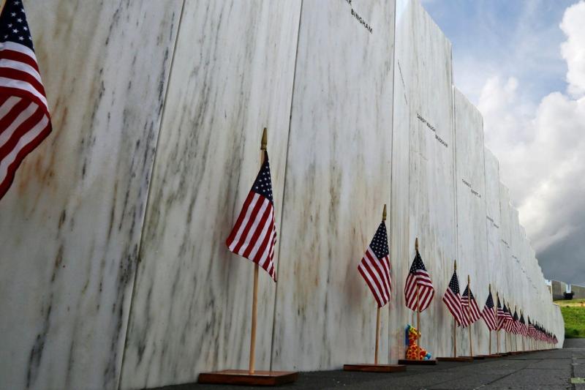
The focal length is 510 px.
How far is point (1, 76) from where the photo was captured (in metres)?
2.88

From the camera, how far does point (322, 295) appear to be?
7066mm

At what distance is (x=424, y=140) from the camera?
13039mm

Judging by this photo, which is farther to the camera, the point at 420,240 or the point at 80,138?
the point at 420,240

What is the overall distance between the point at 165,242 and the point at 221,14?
2.58 meters

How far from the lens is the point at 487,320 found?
54.9 ft

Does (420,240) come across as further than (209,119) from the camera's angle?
Yes

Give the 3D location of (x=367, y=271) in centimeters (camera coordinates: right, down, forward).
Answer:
(109, 111, 740)

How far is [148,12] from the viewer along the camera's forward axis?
455cm

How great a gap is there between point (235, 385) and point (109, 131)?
243 centimetres

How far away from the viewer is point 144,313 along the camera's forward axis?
14.0 feet

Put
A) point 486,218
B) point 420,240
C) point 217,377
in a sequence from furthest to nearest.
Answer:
point 486,218, point 420,240, point 217,377

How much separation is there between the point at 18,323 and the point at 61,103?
157cm

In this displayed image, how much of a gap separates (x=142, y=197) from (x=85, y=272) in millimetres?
806

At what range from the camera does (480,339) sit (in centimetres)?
1764

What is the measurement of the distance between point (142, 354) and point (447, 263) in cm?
1129

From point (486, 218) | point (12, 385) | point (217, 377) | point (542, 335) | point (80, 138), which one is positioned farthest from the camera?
point (542, 335)

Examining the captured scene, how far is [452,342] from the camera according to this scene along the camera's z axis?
1382 centimetres

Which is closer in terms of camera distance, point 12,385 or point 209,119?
point 12,385

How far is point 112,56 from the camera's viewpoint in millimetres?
4145

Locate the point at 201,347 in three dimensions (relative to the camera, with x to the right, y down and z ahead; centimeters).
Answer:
(-86, 144, 481)

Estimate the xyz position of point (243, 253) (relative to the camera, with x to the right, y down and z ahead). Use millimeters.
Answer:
(-482, 572, 4957)

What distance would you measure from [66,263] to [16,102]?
1194mm
